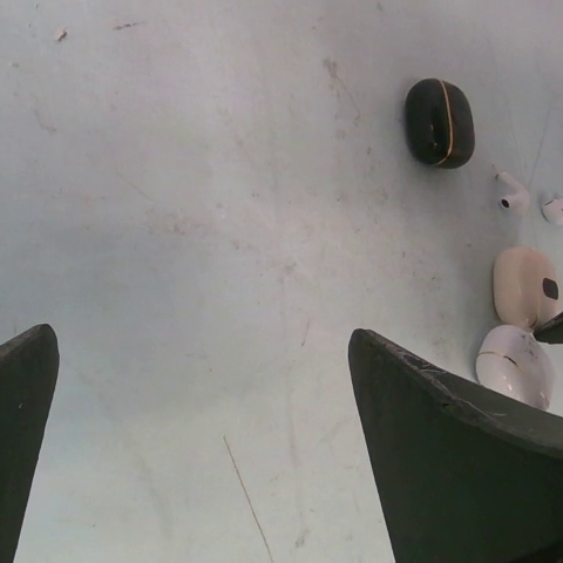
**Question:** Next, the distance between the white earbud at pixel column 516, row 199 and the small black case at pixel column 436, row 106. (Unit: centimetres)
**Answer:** About 9.5 centimetres.

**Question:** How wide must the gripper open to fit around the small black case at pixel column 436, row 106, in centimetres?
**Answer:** About 4.1 centimetres.

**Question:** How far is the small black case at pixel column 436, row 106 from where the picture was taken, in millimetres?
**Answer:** About 291 millimetres.

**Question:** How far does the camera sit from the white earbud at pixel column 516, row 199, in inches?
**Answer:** About 13.0 inches.

